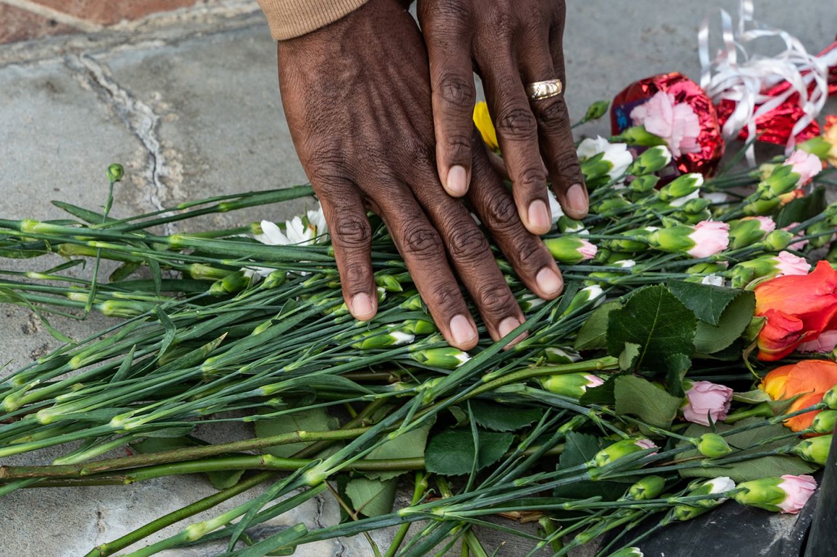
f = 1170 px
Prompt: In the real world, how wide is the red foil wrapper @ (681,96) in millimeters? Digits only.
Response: 53

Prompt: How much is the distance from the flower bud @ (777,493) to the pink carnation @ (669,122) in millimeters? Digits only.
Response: 267

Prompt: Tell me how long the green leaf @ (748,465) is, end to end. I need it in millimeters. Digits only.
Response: 64

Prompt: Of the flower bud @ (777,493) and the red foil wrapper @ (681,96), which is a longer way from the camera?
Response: red foil wrapper

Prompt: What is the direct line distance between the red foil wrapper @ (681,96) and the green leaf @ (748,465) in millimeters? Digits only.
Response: 287

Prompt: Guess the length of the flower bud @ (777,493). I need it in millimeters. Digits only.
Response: 37

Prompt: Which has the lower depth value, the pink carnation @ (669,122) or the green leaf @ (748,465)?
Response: green leaf

